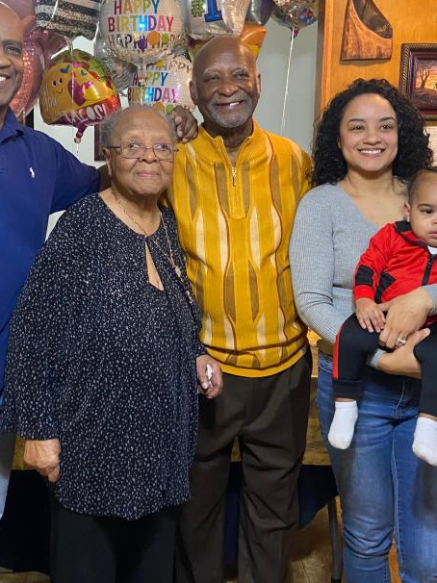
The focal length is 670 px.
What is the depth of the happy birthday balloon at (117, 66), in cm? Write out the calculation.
Endpoints: (93, 50), (132, 84)
Physical size: about 17.3 cm
Apparent size = sqrt((132 - 93)^2 + (84 - 50)^2) = 52 px
Distance = focal length * physical size / apparent size = 670 * 17.3 / 52 = 222.9 cm
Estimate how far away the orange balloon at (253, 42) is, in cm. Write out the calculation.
Endpoints: (264, 25), (253, 56)
Physical size: about 11.2 cm
Apparent size = sqrt((264 - 253)^2 + (56 - 25)^2) = 33 px
Distance = focal length * physical size / apparent size = 670 * 11.2 / 33 = 227.4 cm
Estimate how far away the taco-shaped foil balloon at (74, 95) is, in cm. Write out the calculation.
Endpoints: (41, 117), (105, 67)
Physical size: about 25.5 cm
Apparent size = sqrt((105 - 41)^2 + (117 - 67)^2) = 81 px
Distance = focal length * physical size / apparent size = 670 * 25.5 / 81 = 210.9 cm
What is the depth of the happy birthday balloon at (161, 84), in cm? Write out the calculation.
Endpoints: (128, 89), (190, 89)
Physical size: about 19.3 cm
Apparent size = 190 - 128 = 62 px
Distance = focal length * physical size / apparent size = 670 * 19.3 / 62 = 208.6 cm
